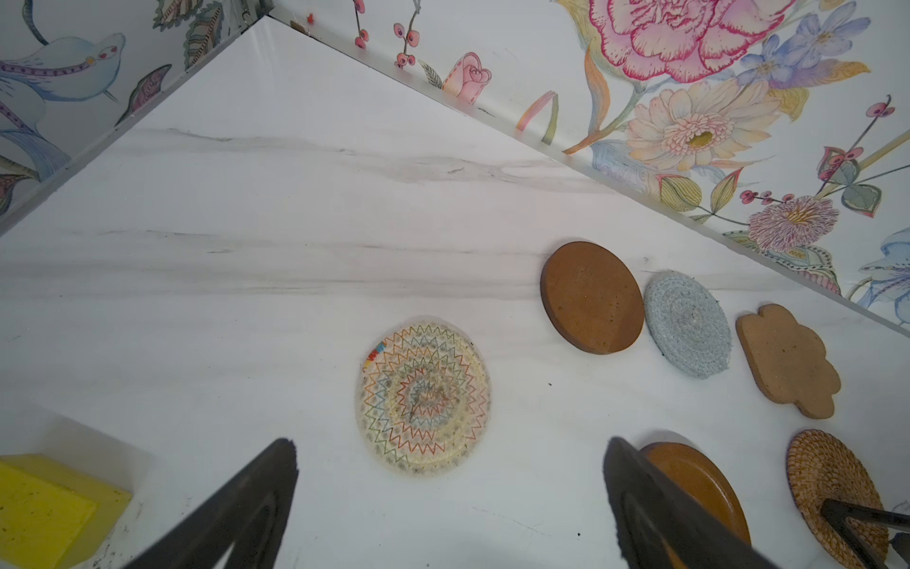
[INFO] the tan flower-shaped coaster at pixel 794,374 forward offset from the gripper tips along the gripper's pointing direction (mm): 196
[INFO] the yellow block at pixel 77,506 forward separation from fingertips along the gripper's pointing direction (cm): 3
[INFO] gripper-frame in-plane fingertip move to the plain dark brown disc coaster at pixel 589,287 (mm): 135 right, then 60 down
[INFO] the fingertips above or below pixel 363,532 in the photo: above
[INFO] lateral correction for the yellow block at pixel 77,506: left
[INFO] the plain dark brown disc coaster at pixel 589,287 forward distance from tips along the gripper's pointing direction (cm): 21
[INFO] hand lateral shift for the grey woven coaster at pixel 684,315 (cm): 24 right
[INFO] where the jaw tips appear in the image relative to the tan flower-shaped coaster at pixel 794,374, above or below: below
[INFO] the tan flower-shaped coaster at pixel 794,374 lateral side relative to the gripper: right
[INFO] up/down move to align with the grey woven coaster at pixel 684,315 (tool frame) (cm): 10 down
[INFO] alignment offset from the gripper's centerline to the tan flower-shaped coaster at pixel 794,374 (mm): 366 right, then 152 down
